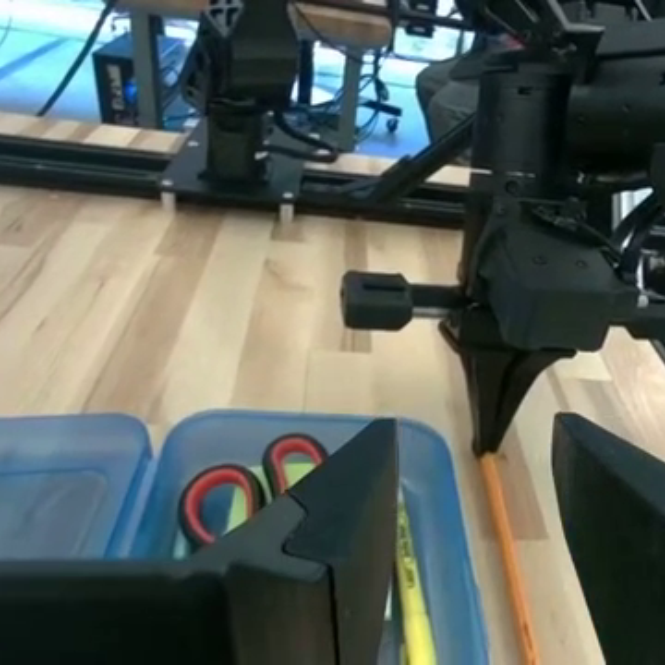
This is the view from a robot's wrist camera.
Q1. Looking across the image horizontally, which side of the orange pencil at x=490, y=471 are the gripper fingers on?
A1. Left

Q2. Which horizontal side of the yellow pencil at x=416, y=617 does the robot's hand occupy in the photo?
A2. Right

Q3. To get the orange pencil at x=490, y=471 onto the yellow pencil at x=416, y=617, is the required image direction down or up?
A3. Down

